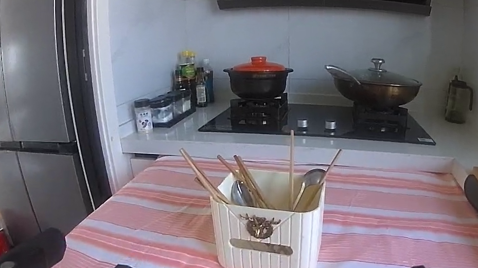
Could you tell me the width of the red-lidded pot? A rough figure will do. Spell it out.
twenty centimetres

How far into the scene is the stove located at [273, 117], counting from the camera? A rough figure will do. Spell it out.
one hundred ten centimetres

